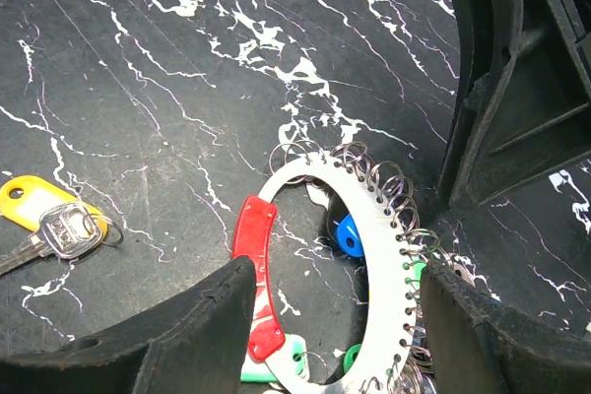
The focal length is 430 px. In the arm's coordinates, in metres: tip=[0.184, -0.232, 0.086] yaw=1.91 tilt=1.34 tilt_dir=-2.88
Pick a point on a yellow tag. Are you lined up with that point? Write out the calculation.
Yellow tag: at (36, 212)
Going straight down, the gripper lands at: (289, 311)
Gap right in the image ≈ -0.118 m
Gap up in the image ≈ 0.033 m
Image right, in the arm's axes = (cos(yaw), sin(yaw)) = (cos(1.91), sin(1.91)) = (-0.333, 0.943)
Image up, in the arm's axes = (-sin(yaw), cos(yaw)) = (-0.943, -0.333)
Move = gap right * image right + gap up * image up = -0.118 * (-0.333, 0.943) + 0.033 * (-0.943, -0.333) = (0.008, -0.122) m
Target = tip + move = (0.184, -0.232) + (0.008, -0.122) = (0.192, -0.354) m
Distance to move = sqrt(0.008^2 + (-0.122)^2) = 0.122 m
Lined up (within 0.02 m)? 0.122 >= 0.02, so no
